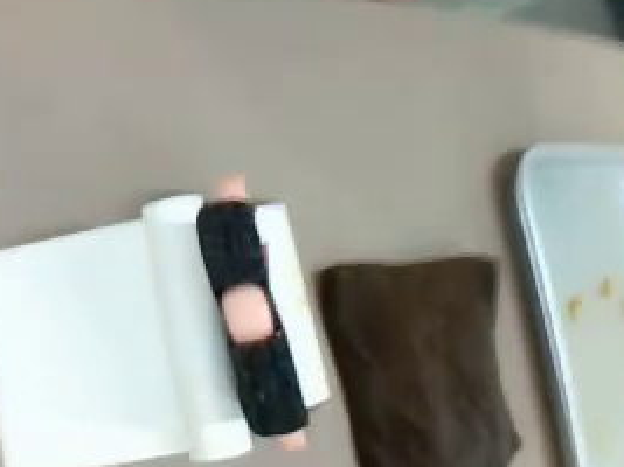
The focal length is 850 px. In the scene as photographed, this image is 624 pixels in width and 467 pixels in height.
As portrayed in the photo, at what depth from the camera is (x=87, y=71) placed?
427 millimetres

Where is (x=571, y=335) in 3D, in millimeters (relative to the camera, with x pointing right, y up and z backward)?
(223, -84, -699)

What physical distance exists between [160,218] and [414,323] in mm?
252

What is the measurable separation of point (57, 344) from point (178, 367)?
58 mm

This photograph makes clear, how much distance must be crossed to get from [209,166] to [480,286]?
0.760ft

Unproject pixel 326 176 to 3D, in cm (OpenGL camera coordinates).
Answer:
(0.9, 3.6, -53.3)

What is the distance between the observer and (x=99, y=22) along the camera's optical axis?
1.440 feet

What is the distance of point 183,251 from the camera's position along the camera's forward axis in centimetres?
33.6

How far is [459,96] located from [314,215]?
0.210 metres

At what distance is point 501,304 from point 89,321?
37.5cm

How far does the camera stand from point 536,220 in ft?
2.282

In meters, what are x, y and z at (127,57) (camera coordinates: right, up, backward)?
(-0.099, 0.097, -0.446)

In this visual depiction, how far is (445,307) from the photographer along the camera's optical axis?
571mm

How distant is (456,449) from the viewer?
21.35 inches

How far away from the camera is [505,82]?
2.365 feet

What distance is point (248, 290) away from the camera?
0.917 feet

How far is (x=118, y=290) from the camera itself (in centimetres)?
35.0
